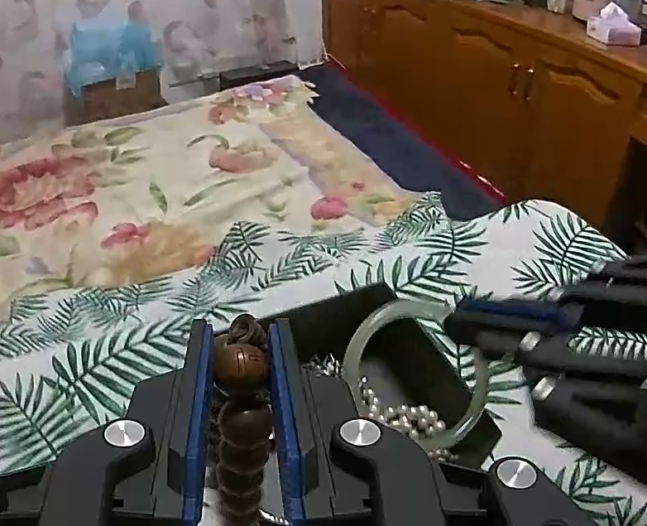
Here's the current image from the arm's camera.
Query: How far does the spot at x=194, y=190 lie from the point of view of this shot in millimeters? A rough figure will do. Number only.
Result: 1025
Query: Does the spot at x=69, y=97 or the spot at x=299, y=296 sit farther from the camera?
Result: spot at x=69, y=97
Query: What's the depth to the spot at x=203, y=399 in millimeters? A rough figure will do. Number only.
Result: 90
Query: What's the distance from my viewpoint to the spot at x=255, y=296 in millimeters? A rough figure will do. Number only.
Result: 383
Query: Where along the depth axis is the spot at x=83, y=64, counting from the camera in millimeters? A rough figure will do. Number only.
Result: 1686
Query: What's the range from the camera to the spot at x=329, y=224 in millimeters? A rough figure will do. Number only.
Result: 935
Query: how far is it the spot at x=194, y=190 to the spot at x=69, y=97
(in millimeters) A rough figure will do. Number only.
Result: 1161
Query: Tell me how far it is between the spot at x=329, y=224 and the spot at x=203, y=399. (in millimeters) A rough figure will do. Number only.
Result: 851
